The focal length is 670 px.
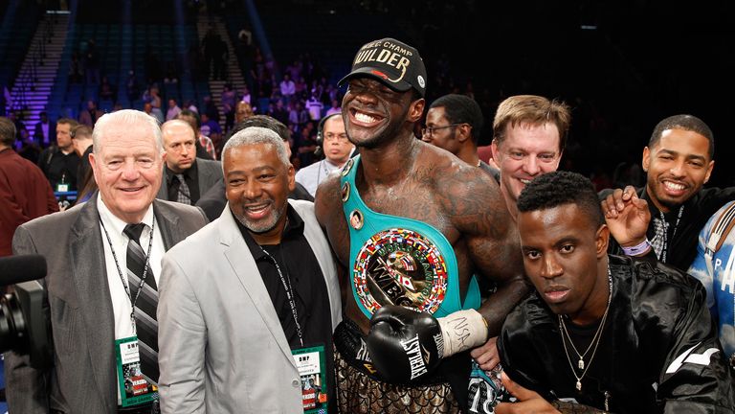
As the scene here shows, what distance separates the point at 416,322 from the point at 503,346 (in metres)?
0.31

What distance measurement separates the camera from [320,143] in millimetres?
5957

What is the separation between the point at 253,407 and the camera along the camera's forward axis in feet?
6.60

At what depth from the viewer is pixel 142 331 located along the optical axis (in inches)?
85.7

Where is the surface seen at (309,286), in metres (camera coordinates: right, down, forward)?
(-0.19, 0.26, 2.21)

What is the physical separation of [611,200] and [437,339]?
0.81 meters

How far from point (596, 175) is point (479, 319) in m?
6.75

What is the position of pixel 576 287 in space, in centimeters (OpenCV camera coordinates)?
(59, 23, 188)

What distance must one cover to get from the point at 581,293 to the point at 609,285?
0.13 metres

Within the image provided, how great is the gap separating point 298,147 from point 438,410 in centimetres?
966

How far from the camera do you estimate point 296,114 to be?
1325 centimetres

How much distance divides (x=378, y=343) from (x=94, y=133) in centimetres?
120

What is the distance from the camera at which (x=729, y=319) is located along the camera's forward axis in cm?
224

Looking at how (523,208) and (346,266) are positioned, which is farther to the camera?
(346,266)

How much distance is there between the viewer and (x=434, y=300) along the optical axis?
2191mm

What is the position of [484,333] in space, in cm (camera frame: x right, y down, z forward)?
(37, 40, 212)

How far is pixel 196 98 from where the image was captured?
16.2 metres

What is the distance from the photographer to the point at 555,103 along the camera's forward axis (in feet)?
8.94

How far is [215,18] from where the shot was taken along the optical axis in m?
20.6

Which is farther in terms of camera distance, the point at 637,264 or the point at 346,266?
the point at 346,266
